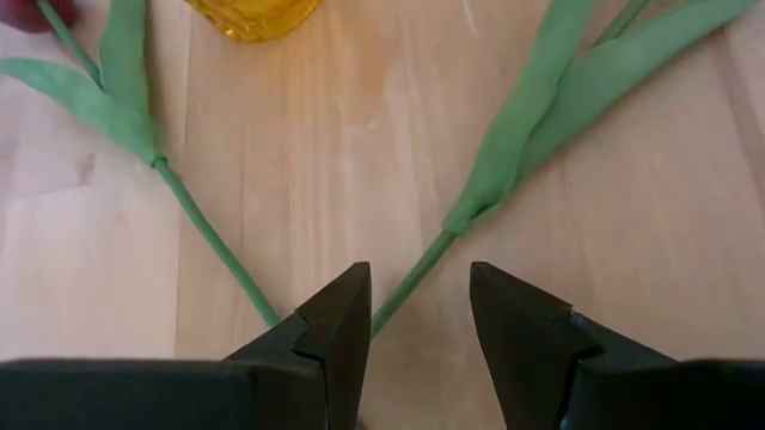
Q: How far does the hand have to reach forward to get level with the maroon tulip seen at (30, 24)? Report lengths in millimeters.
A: 110
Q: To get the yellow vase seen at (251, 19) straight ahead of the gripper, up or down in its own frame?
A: up
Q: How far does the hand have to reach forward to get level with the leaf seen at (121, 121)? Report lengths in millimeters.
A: 71
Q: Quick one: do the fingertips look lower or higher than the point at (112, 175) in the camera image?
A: lower
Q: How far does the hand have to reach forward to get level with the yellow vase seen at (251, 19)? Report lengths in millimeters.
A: 69
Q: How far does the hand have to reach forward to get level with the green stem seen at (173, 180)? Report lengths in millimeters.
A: 55
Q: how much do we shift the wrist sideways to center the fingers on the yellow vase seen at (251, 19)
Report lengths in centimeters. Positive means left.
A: 6.2
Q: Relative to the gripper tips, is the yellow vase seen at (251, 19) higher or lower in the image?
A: higher
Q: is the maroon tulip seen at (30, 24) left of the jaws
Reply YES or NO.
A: YES
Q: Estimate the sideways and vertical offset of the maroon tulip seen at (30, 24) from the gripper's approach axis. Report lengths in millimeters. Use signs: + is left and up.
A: 183, 80
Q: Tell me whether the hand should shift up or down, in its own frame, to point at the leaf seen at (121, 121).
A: up
